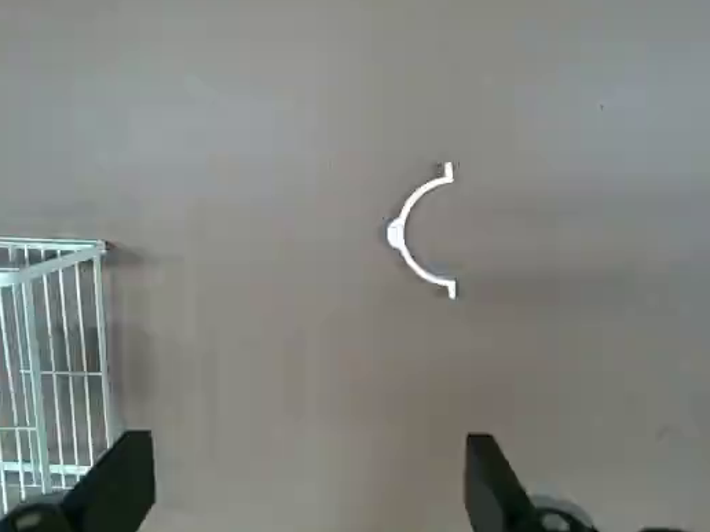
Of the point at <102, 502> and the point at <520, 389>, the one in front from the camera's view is the point at <102, 502>.
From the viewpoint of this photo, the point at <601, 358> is 645mm away.
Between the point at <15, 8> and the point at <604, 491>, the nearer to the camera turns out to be the point at <15, 8>.
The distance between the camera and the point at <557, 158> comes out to 607mm.
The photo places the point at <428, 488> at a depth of 678mm.
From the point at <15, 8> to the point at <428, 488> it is 746mm.
